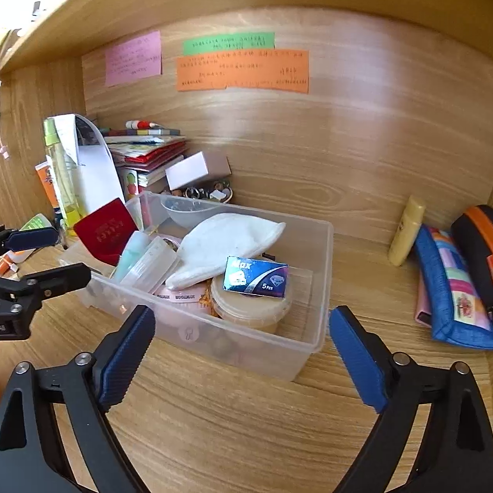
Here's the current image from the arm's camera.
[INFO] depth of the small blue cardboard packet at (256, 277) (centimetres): 18.2
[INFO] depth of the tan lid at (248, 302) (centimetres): 18.0
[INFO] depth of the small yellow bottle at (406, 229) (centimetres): 26.6
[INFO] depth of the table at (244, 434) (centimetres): 14.7
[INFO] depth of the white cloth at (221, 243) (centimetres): 21.3
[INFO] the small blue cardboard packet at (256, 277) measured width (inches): 1.1
